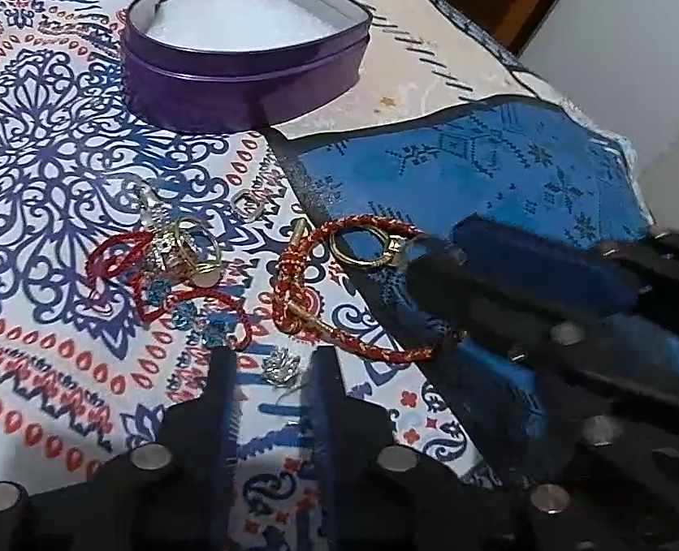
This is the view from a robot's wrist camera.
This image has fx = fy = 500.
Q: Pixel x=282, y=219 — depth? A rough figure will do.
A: about 0.16 metres
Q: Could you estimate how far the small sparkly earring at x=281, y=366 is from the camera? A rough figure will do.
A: about 0.13 metres
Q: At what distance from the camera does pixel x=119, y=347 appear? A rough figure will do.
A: about 0.12 metres
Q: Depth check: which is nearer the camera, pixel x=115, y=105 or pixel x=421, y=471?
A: pixel x=421, y=471
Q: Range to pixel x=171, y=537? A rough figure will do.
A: about 0.07 metres
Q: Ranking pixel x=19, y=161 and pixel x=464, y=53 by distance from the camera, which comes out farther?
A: pixel x=464, y=53
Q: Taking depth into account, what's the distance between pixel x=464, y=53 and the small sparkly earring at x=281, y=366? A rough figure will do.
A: about 0.21 metres
